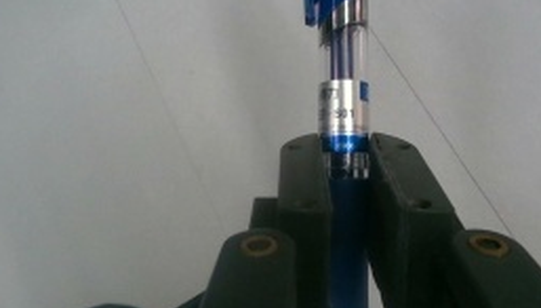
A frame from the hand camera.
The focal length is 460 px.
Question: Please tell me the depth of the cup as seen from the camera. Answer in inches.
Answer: no cup in view

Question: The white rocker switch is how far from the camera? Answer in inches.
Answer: white rocker switch not visible

Question: the depth at the blue pen? Answer in inches.
Answer: 3.5

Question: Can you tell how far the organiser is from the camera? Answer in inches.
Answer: not in this picture

